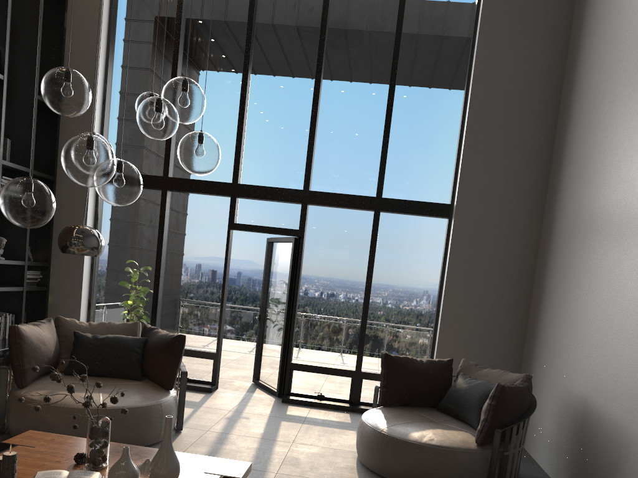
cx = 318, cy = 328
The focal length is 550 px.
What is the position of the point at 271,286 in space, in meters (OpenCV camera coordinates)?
(-0.63, -0.54, 7.15)

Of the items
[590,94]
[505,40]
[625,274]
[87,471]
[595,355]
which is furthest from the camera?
[505,40]

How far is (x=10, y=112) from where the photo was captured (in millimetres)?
6014

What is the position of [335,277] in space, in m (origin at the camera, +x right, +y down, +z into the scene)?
(0.20, -0.61, 6.54)

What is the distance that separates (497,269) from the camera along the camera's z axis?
6.08 meters

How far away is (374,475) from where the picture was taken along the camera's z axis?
4380 mm

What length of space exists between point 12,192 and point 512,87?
5.28 meters

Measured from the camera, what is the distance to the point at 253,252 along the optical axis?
2427 cm

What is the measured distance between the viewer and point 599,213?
4.43 metres

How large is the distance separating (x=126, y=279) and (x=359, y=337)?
299cm

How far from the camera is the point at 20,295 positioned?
6.18 meters

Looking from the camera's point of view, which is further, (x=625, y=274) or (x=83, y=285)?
(x=83, y=285)

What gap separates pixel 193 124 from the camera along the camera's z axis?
657 centimetres

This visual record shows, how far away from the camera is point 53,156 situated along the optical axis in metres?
6.46

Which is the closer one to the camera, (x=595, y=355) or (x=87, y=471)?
(x=87, y=471)

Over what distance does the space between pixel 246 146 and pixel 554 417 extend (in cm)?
452

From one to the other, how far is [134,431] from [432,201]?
13.6 feet

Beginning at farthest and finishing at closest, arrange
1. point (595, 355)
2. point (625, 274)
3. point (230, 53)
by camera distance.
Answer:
point (230, 53)
point (595, 355)
point (625, 274)

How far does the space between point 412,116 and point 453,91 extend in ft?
1.74

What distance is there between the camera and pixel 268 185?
21.4ft

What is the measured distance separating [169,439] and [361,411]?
388cm

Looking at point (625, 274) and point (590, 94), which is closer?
point (625, 274)

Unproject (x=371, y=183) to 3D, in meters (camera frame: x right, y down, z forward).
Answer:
(0.62, -1.70, 6.41)
